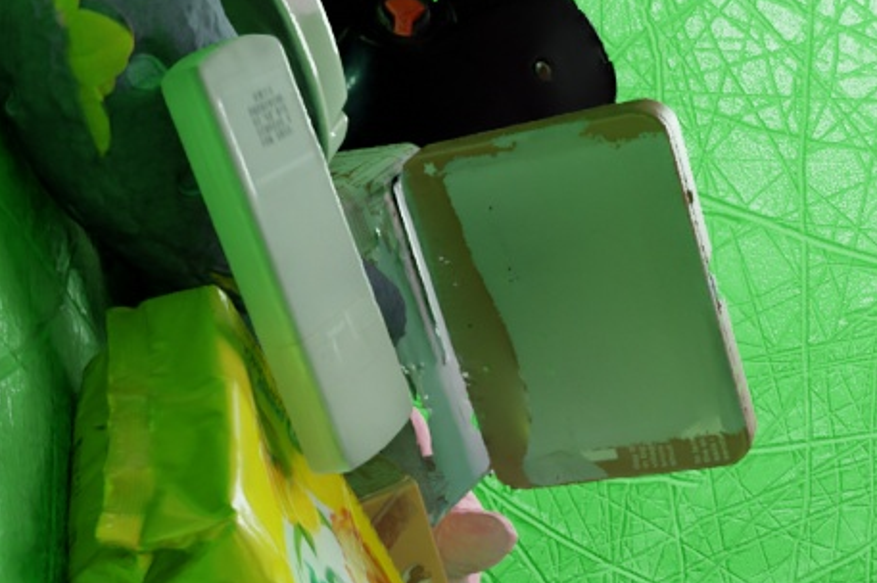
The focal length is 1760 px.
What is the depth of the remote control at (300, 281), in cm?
60.2
